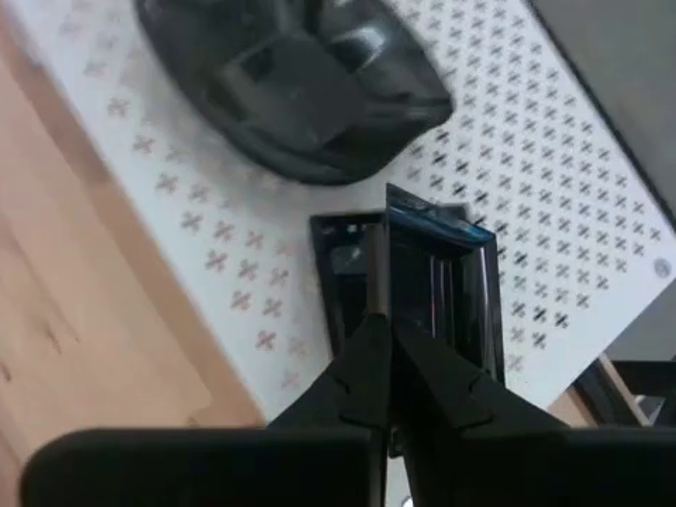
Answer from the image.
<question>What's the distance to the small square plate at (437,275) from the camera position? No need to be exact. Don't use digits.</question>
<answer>one hundred fifty-nine millimetres</answer>
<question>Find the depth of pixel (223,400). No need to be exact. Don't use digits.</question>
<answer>two hundred seventy-eight millimetres</answer>
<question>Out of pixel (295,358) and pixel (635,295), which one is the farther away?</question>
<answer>pixel (635,295)</answer>
